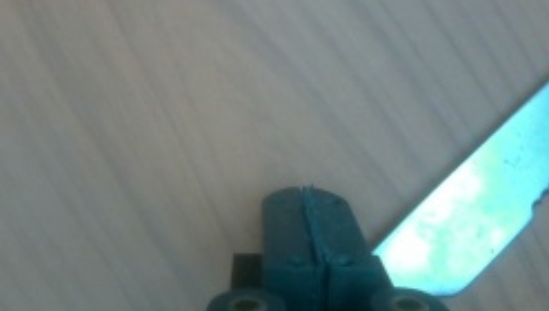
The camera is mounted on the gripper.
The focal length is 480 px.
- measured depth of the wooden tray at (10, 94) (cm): 10.9
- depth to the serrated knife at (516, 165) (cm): 11.3
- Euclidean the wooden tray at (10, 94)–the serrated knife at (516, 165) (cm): 11.8
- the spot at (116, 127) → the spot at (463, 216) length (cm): 8.3
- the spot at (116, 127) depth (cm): 11.0
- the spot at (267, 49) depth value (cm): 11.3
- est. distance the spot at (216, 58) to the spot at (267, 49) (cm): 1.2
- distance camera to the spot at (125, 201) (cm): 11.0
